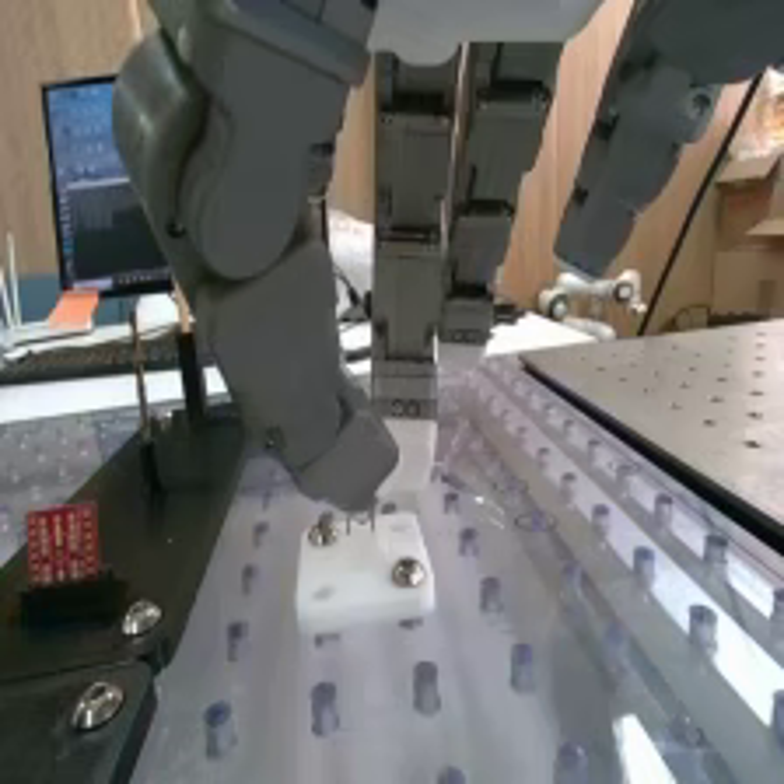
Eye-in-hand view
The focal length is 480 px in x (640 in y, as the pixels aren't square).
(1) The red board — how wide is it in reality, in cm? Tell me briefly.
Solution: Approximately 1.9cm.
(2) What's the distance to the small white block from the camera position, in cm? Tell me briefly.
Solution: Maybe 13.2cm.
